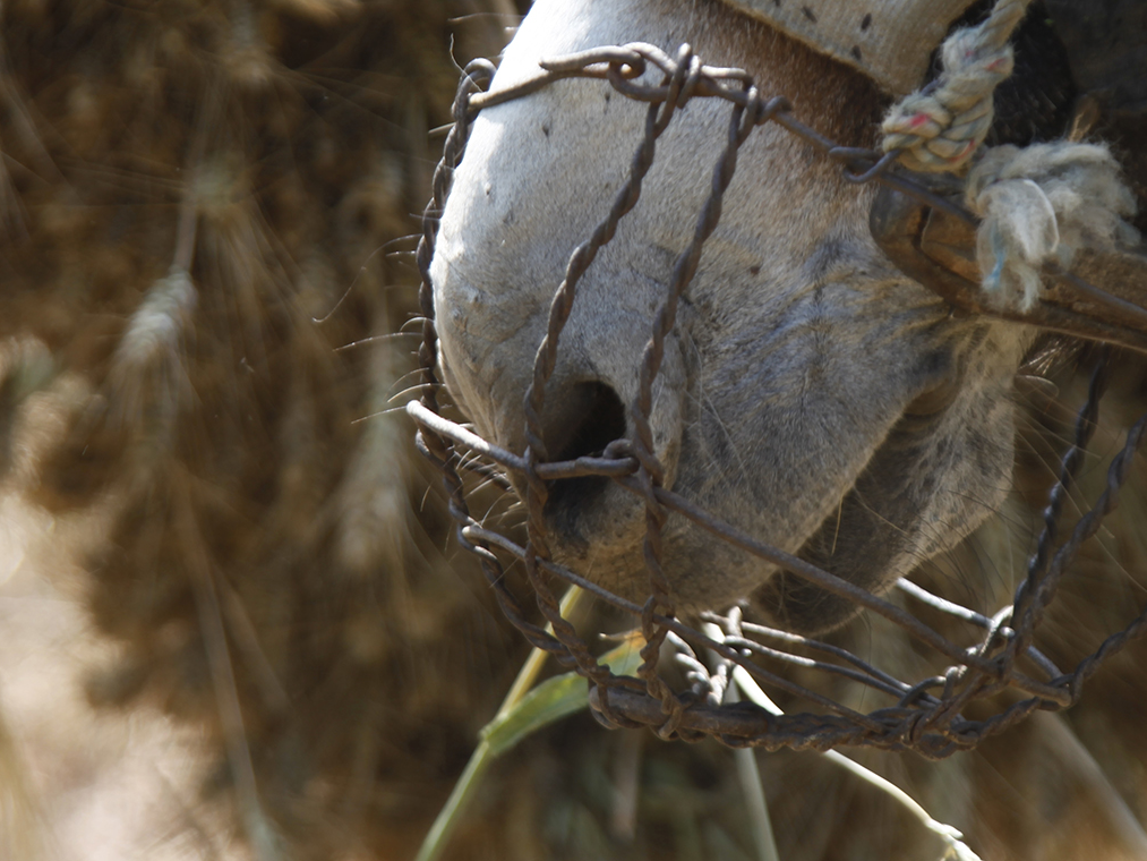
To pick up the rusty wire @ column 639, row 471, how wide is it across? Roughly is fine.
8 in
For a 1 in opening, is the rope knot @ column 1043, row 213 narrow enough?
No
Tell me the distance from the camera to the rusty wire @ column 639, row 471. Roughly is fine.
18 in
